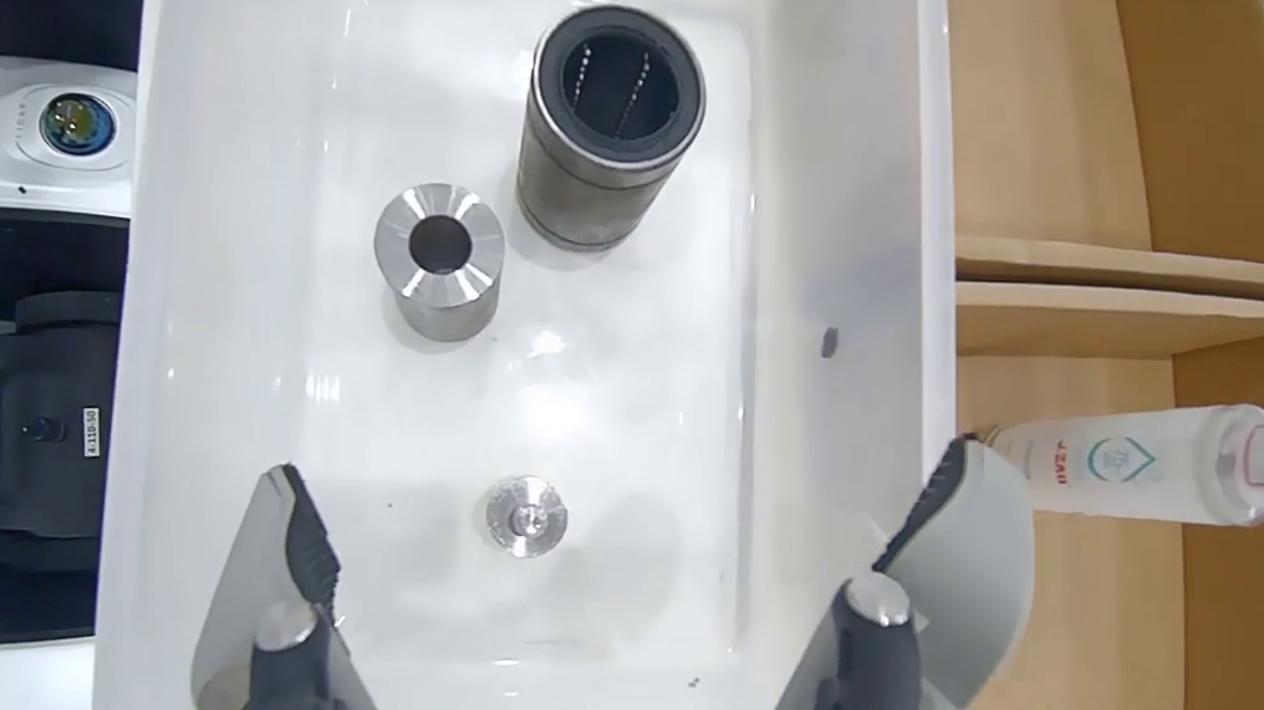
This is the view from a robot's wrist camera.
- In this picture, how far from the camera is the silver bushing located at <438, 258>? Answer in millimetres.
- Around 184 millimetres.
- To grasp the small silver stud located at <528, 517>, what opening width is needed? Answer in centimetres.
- Around 2.9 centimetres.
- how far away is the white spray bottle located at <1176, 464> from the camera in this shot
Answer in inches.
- Around 7.2 inches.
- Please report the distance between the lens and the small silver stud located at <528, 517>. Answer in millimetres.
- Around 227 millimetres.
